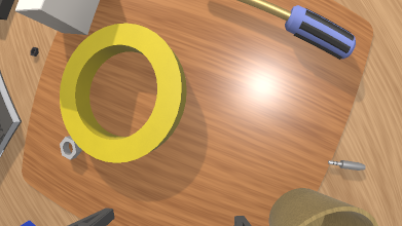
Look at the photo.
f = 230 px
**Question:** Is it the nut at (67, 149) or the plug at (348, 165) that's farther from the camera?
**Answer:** The nut

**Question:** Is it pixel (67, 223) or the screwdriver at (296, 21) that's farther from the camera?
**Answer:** Pixel (67, 223)

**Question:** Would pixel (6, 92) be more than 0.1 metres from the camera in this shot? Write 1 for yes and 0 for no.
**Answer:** 1

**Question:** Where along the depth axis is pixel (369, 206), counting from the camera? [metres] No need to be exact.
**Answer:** Approximately 0.18 metres

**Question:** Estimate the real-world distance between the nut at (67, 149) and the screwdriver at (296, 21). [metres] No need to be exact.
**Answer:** Approximately 0.24 metres

